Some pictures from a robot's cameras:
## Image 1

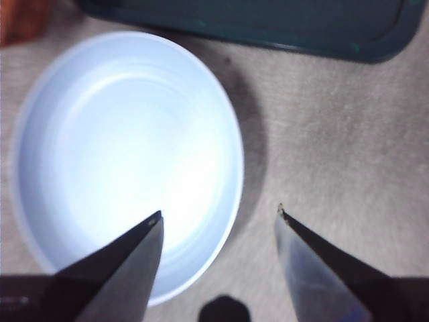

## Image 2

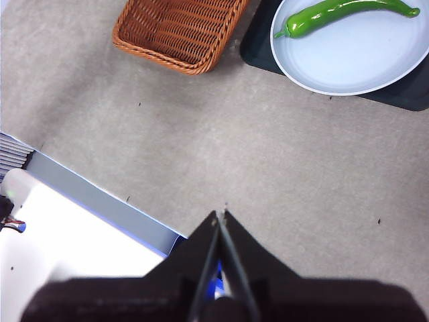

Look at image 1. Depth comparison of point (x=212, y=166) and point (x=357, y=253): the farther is point (x=212, y=166).
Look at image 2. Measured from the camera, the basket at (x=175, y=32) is 50 cm away.
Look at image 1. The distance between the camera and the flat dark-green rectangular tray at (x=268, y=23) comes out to 21 cm.
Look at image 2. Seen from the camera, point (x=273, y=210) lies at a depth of 39 cm.
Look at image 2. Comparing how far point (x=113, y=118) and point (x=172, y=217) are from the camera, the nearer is point (x=172, y=217).
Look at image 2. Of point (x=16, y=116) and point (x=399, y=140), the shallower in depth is point (x=399, y=140).
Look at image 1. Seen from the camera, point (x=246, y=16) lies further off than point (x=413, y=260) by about 3 cm.
